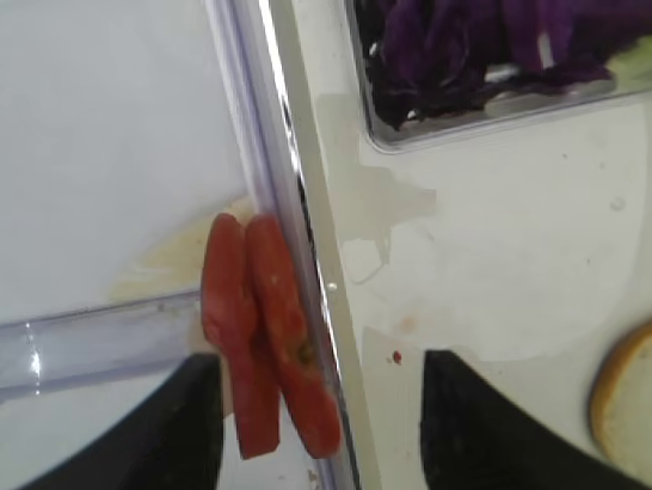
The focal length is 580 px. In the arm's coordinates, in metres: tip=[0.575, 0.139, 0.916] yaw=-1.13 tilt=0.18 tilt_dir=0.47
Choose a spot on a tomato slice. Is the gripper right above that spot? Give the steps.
Tomato slice: pixel (313, 411)
Where the gripper would land: (320, 263)
Error right in the image: about -0.003 m
Error up in the image: about -0.041 m
Image right, in the arm's axes = (cos(yaw), sin(yaw)) = (cos(-1.13), sin(-1.13)) = (0.427, -0.904)
Image up, in the arm's axes = (-sin(yaw), cos(yaw)) = (0.904, 0.427)
Move = error right * image right + error up * image up = -0.003 * (0.427, -0.904) + (-0.041) * (0.904, 0.427) = (-0.038, -0.015) m
New position = tip + move = (0.575, 0.139) + (-0.038, -0.015) = (0.537, 0.124) m
Distance to move = sqrt((-0.038)^2 + (-0.015)^2) = 0.041 m
Lined up (within 0.02 m)? 0.041 >= 0.02, so no
